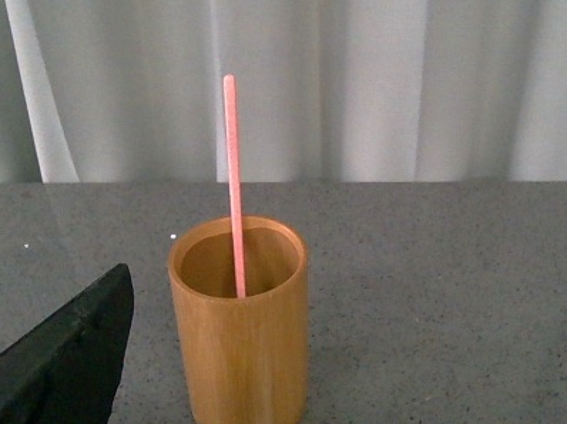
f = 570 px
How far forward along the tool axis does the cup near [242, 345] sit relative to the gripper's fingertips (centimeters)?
Approximately 14.8 centimeters.
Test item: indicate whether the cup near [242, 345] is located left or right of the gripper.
Hmm, left.
